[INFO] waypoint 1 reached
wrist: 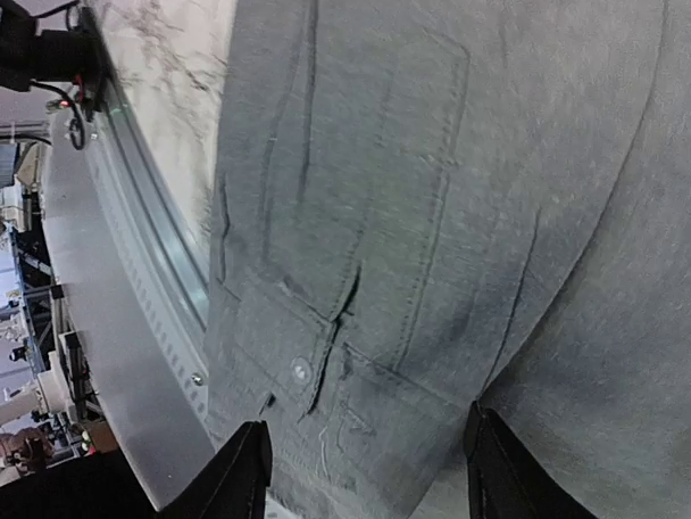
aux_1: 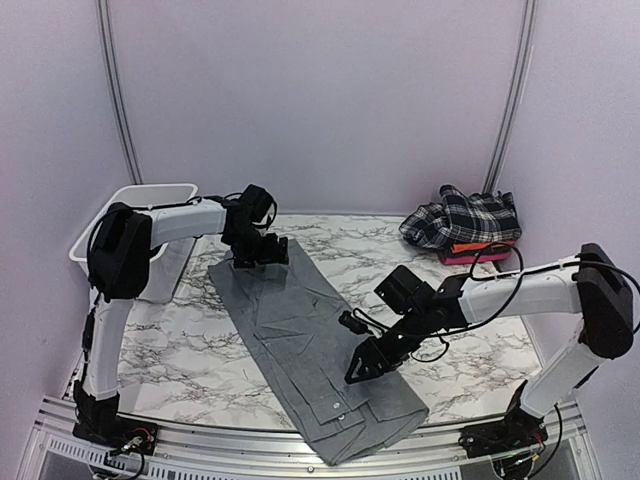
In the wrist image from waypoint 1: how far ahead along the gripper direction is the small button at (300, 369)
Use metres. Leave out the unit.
0.062
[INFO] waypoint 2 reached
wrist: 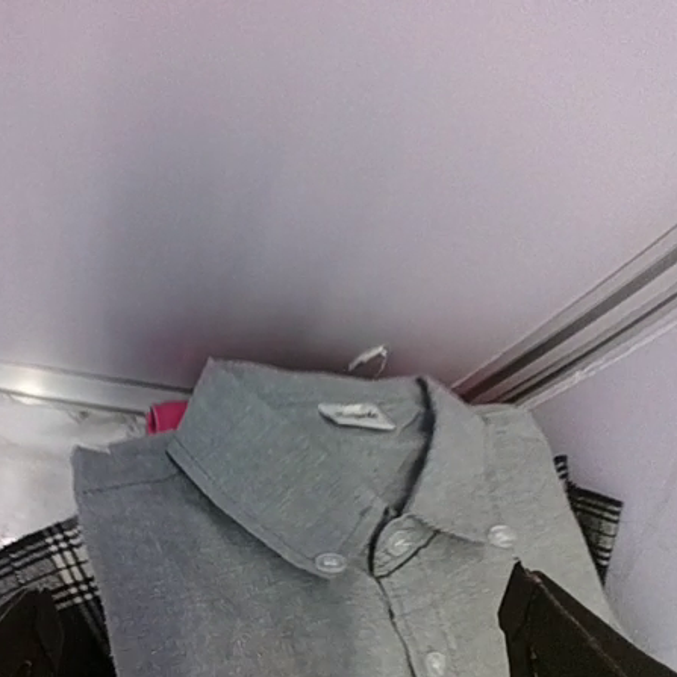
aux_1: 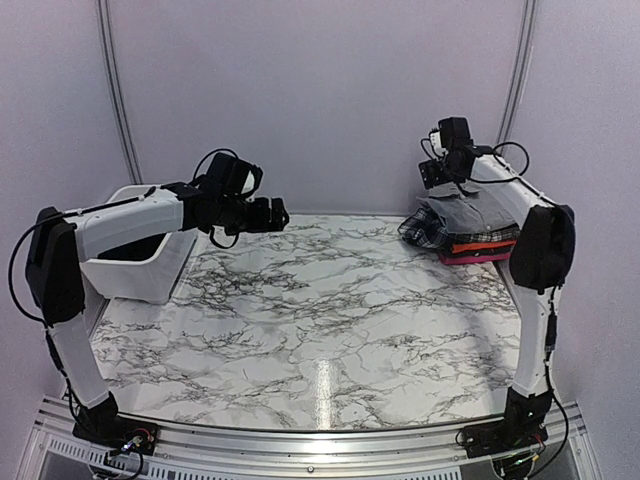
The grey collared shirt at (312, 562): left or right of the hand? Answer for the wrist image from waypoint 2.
right
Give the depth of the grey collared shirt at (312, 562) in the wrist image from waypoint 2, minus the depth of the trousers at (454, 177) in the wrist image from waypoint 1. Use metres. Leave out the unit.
0.077
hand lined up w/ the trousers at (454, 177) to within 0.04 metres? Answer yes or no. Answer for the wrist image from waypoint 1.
no
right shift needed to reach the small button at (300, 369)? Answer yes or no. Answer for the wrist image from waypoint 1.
no
